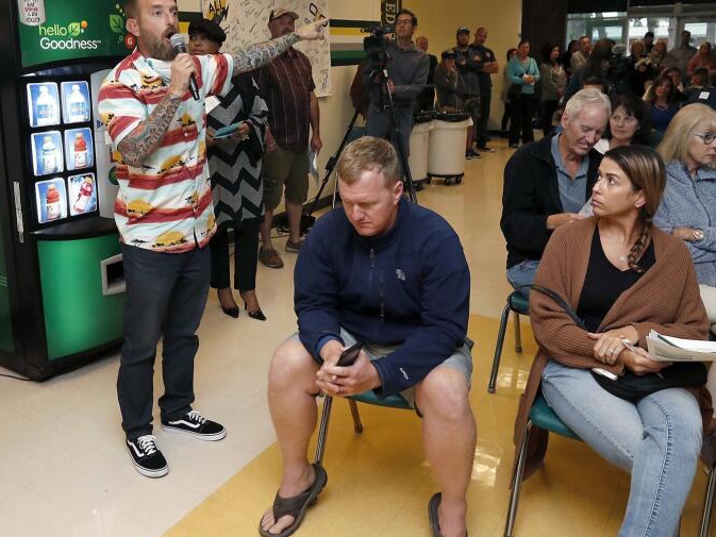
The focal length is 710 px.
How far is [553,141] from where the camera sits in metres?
2.88

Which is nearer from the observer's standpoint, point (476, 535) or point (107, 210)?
point (476, 535)

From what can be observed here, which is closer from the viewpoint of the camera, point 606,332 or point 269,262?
point 606,332

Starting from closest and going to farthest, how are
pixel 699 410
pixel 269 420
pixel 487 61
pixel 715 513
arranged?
1. pixel 699 410
2. pixel 715 513
3. pixel 269 420
4. pixel 487 61

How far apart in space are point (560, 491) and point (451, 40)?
9.81 m

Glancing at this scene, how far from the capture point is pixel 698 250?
2582 mm

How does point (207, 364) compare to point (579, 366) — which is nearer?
point (579, 366)

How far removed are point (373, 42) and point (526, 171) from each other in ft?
7.72

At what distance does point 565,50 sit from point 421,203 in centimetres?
842

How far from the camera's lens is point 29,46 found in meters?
2.67

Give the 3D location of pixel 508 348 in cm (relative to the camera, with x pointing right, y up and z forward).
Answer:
(71, -38, 338)

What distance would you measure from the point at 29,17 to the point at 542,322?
2.18m

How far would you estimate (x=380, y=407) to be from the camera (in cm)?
287

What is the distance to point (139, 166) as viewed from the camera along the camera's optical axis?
2.21 meters

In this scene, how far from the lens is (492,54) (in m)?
9.35

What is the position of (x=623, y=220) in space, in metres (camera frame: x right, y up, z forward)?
(0.79, 0.14, 2.11)

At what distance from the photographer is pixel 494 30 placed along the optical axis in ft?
35.8

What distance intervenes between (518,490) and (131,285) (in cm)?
138

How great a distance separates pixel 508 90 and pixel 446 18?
6.93ft

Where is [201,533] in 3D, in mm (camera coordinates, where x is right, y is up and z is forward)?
(-466, -789, 2106)

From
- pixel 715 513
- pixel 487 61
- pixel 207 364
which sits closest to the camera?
pixel 715 513

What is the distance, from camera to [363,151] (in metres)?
1.92

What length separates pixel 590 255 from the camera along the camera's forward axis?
2.09 m
